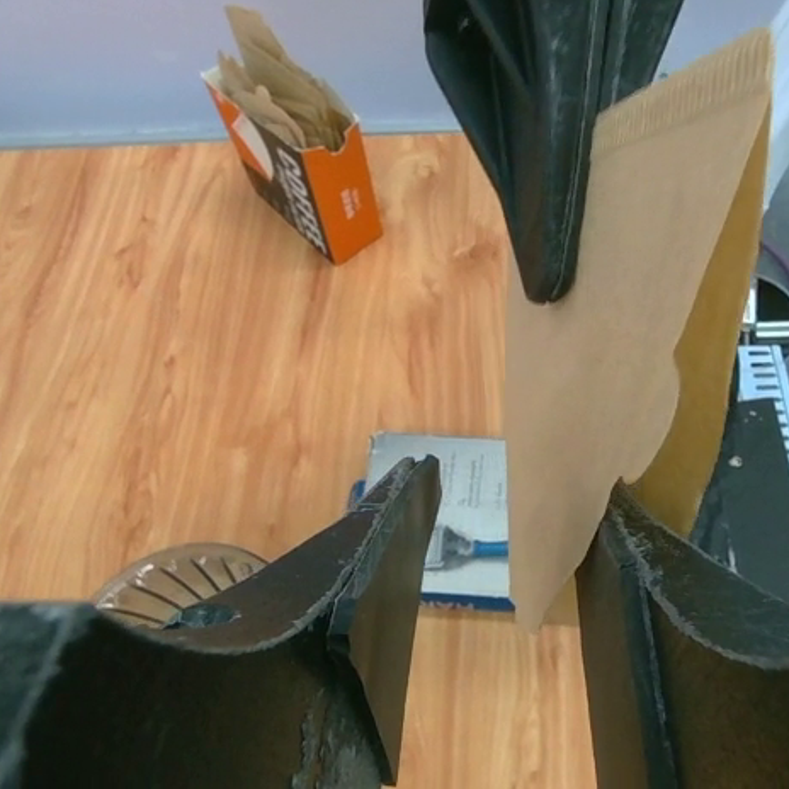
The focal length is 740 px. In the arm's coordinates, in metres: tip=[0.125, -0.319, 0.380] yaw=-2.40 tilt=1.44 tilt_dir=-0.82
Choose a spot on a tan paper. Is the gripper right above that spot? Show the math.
Tan paper: at (624, 351)
Going straight down, the gripper lands at: (506, 521)
Gap right in the picture ≈ 0.024 m
Gap up in the picture ≈ 0.009 m
Picture right, in the arm's axes = (cos(yaw), sin(yaw)) = (cos(-2.40), sin(-2.40)) = (-0.737, -0.675)
Picture up, in the arm's axes = (-sin(yaw), cos(yaw)) = (0.675, -0.737)
Move = gap right × picture right + gap up × picture up = 0.024 × (-0.737, -0.675) + 0.009 × (0.675, -0.737) = (-0.012, -0.023) m
Goal = tip + move = (0.125, -0.319) + (-0.012, -0.023) = (0.113, -0.342) m
Length of the move = √((-0.012)² + (-0.023)²) = 0.026 m
Lined up (within 0.02 m)? 0.026 ≥ 0.02, so no
